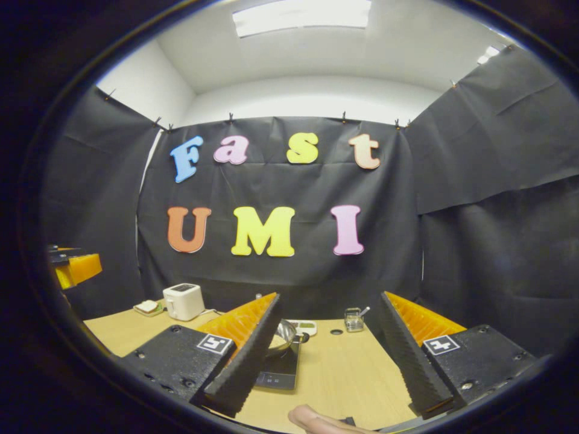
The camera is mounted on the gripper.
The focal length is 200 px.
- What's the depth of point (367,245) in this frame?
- 97 cm
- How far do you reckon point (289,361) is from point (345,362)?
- 18 cm
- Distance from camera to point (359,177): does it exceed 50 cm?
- yes
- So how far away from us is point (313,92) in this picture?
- 159 cm
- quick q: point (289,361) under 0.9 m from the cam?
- yes
